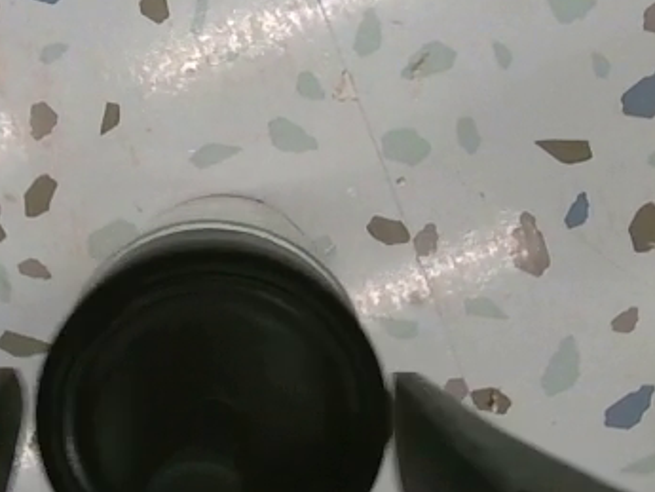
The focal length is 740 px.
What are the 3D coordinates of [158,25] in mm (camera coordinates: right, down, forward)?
(-51, -66, 219)

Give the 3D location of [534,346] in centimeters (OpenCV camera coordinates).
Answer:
(6.7, 3.3, 25.0)

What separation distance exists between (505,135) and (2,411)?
17.3 centimetres

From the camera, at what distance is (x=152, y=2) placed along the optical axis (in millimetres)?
218

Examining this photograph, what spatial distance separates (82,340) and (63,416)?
0.51 inches

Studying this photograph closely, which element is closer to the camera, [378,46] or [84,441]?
[84,441]

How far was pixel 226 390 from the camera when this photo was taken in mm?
116

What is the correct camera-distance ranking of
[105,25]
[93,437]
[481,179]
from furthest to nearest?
[481,179]
[105,25]
[93,437]

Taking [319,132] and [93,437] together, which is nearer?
[93,437]

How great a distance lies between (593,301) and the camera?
0.251 metres

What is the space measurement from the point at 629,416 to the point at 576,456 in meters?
0.022

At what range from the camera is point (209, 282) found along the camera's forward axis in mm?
117

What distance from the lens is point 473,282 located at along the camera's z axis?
0.244 metres

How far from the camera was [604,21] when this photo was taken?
240 mm

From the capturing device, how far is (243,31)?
223 millimetres

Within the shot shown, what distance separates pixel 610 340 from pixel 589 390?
18 millimetres

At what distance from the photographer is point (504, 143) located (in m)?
0.240

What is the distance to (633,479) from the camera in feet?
0.859

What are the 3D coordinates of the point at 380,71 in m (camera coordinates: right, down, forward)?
(0.016, -0.053, 0.231)

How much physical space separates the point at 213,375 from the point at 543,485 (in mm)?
52

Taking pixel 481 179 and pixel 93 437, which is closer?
pixel 93 437

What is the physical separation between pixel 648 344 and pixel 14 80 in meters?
0.220

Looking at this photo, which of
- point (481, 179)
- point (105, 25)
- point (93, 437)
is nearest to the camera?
point (93, 437)
